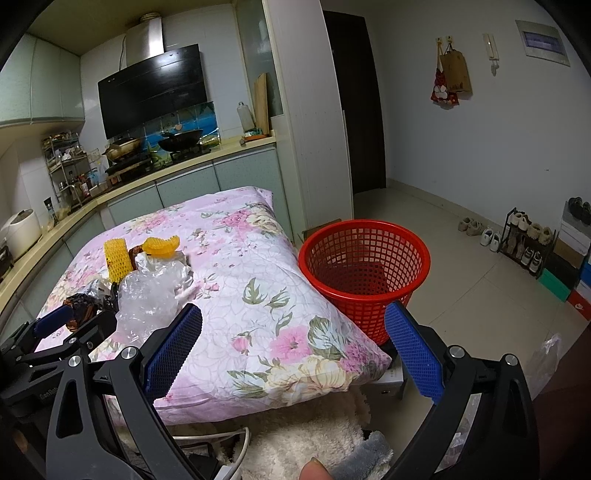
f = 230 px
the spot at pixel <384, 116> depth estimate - 201.1 centimeters
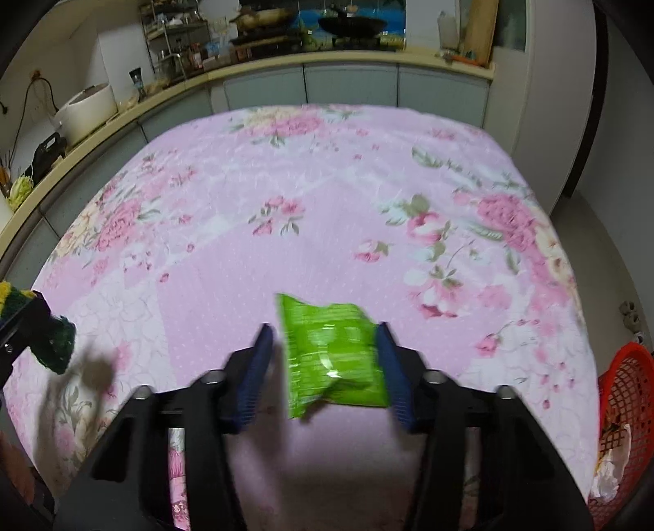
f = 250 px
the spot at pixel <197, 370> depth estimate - 12.2 centimeters
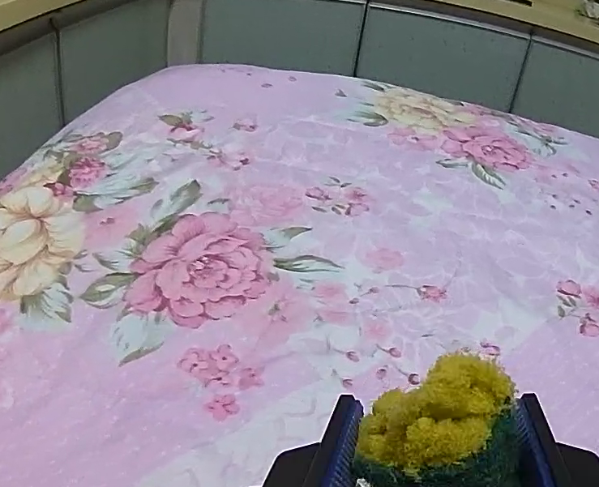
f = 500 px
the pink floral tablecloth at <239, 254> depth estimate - 26.2 centimeters
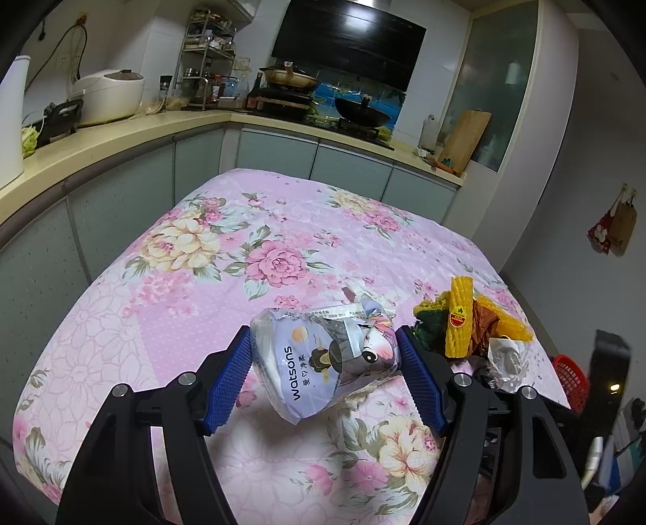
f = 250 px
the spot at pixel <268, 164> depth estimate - 106.3 centimeters
